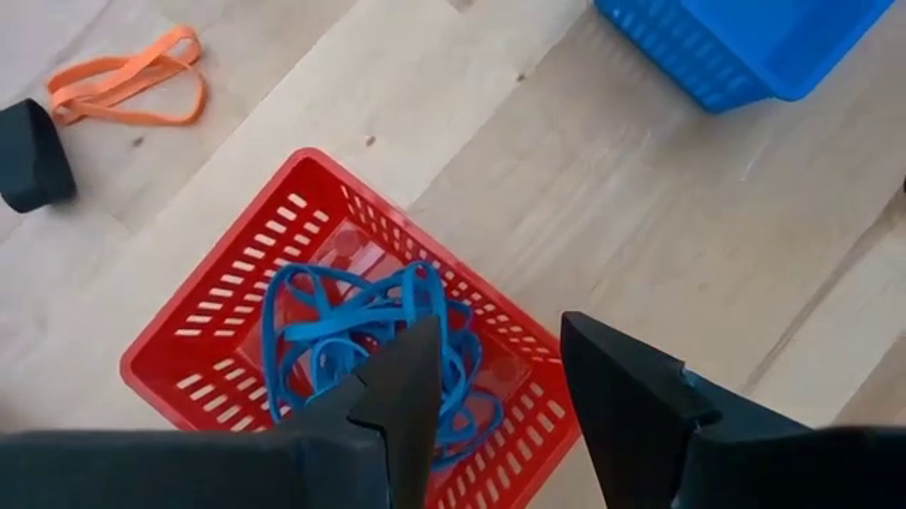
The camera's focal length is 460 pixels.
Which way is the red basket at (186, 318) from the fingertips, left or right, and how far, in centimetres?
11.8 centimetres to the left.

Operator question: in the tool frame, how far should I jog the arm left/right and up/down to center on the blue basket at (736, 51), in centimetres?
10.4 centimetres to the right, then 7.2 centimetres up.

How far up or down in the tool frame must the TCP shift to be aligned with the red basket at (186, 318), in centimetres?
2.9 centimetres down.

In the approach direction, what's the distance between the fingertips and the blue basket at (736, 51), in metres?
About 0.107 metres.

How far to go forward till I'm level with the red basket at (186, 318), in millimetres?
About 65 millimetres.

